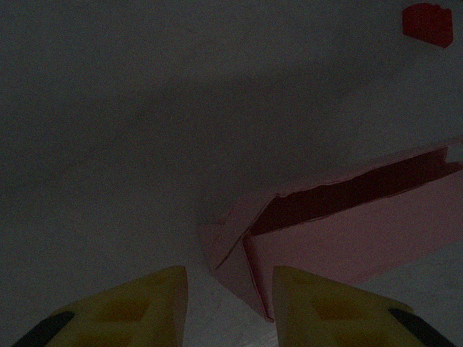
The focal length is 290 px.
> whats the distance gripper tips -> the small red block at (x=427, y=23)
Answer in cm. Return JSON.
{"estimate_cm": 37.2}
